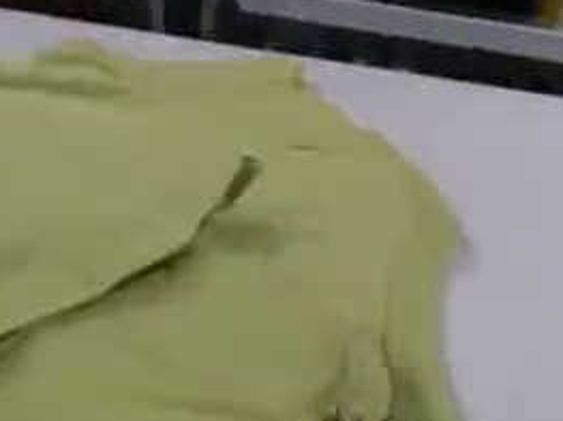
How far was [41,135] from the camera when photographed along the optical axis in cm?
39.3

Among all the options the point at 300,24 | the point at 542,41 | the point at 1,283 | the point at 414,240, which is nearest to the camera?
the point at 1,283

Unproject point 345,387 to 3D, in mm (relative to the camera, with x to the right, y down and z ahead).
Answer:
(23, 63, 248)

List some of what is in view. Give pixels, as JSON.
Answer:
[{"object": "fabric", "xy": [369, 413]}]

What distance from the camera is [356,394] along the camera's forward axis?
243mm

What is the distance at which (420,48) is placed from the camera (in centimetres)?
122.2

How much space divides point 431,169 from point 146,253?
7.72 inches

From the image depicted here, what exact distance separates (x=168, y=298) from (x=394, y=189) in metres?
0.149

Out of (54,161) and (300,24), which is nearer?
(54,161)

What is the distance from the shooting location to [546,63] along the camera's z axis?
3.982 feet

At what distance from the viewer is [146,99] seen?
0.449 m

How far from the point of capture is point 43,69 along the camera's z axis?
45.6cm

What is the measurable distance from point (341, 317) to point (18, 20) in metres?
0.397

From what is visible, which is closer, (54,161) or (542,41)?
(54,161)

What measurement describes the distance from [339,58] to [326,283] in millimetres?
983

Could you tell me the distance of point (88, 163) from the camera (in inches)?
14.69

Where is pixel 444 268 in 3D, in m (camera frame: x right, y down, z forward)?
(0.077, 0.027, 0.331)

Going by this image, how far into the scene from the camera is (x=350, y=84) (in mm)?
534
